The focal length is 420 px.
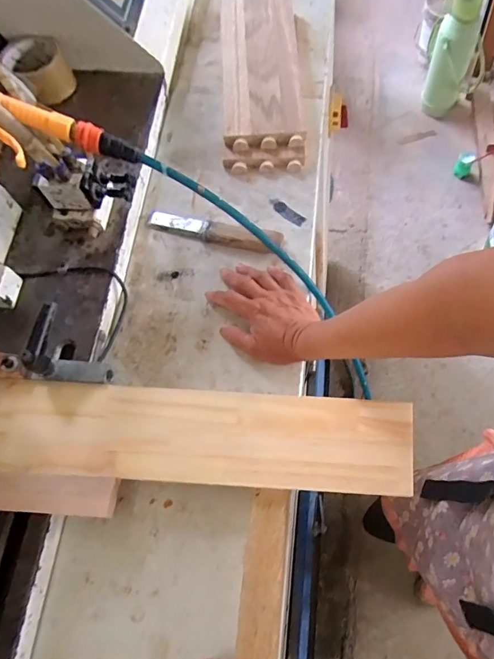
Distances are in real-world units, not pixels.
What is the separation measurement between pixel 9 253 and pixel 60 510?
1.122ft

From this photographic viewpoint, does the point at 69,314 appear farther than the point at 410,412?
Yes

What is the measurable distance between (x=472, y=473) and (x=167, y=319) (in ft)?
1.500

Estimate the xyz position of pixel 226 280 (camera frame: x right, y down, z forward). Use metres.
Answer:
(-0.017, -0.055, 0.577)

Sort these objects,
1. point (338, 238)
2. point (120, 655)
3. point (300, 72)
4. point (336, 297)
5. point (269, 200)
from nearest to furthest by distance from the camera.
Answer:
point (120, 655), point (269, 200), point (300, 72), point (336, 297), point (338, 238)

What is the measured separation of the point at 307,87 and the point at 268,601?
2.433ft

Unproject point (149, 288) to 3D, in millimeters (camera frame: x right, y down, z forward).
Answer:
(-117, -44, 603)

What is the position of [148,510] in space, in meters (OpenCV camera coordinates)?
(-0.103, 0.201, 0.454)

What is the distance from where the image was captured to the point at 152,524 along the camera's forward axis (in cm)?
44.6

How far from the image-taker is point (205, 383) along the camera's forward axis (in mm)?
516

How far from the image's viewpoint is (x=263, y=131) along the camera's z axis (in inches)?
26.15

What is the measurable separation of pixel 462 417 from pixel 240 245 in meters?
0.963

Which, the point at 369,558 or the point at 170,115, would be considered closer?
the point at 170,115

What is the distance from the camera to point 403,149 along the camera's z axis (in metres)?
1.853

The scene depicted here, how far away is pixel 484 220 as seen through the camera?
153.4 centimetres

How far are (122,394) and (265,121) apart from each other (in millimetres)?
445

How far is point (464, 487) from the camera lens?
0.488 m

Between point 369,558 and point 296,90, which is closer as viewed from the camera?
point 296,90

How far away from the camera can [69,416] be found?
0.483m

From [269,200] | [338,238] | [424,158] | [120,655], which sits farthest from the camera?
[424,158]

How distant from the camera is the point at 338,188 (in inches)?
69.27

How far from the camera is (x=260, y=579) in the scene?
375 mm

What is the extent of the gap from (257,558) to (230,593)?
59 mm
